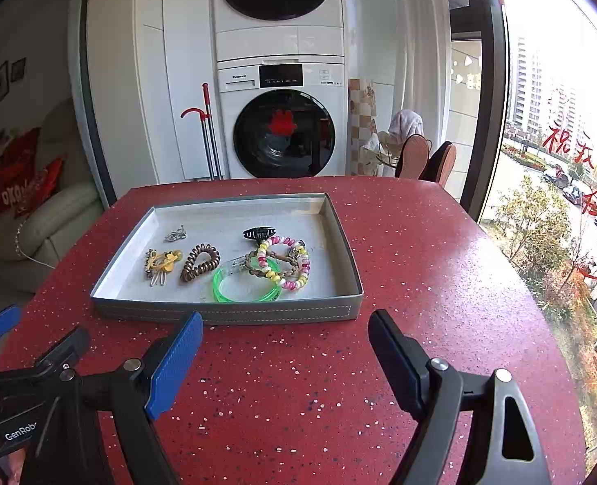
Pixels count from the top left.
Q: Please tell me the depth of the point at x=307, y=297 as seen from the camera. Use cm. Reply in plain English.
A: Depth: 25.7 centimetres.
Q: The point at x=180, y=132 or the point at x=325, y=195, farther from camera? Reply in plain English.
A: The point at x=180, y=132 is farther.
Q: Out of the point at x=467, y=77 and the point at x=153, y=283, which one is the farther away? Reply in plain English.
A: It would be the point at x=467, y=77.
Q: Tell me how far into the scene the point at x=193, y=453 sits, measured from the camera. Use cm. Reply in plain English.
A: Roughly 12.6 centimetres from the viewpoint.
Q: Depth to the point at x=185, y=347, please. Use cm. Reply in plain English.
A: 8.8 centimetres.
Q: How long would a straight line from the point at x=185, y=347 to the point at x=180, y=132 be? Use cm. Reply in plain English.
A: 131.1 centimetres or so.
